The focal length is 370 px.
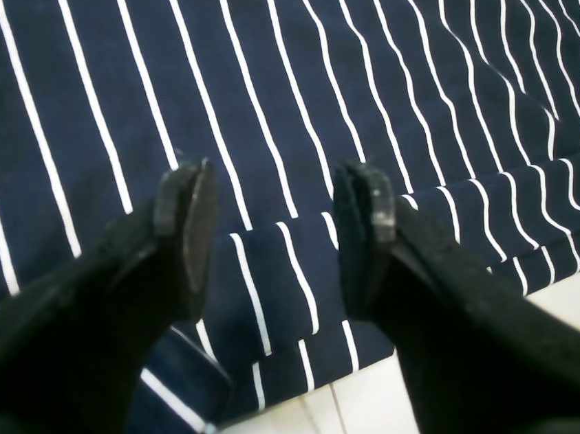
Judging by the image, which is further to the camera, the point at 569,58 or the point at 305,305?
the point at 569,58

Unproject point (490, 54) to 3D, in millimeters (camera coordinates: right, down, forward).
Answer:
(138, -112, 260)

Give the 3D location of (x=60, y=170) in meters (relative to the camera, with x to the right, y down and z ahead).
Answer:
(-0.102, -0.021, 0.162)

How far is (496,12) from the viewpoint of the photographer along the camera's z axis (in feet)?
0.883

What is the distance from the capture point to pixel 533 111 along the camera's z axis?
0.265 m

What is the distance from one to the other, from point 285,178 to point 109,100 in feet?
0.305

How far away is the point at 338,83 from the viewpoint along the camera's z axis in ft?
0.711

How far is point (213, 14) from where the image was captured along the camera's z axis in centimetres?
19.8

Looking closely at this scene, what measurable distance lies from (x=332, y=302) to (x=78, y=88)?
0.161 metres

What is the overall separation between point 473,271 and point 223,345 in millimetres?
135

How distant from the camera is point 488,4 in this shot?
0.268 meters

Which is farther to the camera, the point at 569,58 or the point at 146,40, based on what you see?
the point at 569,58

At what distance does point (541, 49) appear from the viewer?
0.915 feet

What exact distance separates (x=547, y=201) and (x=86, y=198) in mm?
277

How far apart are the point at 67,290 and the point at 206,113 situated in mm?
140

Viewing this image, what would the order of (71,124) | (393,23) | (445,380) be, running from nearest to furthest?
(445,380)
(71,124)
(393,23)

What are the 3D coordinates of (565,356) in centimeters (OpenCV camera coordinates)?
(3.8, 1.9, 5.3)

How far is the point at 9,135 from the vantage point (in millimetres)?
158

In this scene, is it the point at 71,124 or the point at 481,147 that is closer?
the point at 71,124

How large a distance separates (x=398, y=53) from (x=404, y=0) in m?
0.040

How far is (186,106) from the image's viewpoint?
186 mm

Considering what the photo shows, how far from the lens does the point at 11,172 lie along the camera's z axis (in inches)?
6.13

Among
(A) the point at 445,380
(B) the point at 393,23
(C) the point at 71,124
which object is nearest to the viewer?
(A) the point at 445,380
